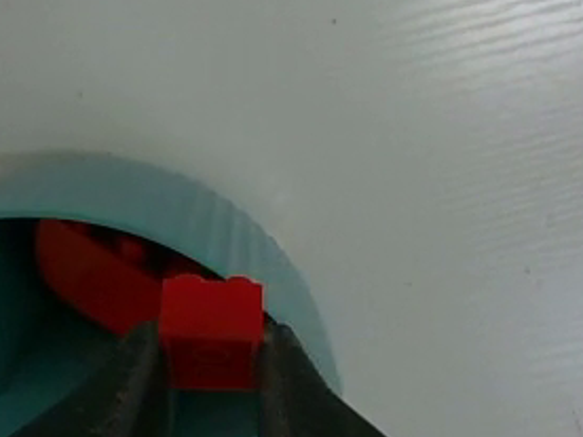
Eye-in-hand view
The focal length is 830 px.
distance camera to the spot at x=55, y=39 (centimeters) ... 25.8
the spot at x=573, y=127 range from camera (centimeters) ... 27.1
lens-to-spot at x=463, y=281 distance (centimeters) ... 28.3
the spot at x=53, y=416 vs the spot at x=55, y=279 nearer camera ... spot at x=53, y=416
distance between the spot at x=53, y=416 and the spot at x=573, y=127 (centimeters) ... 21.8
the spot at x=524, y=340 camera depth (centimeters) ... 28.9
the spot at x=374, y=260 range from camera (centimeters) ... 28.0
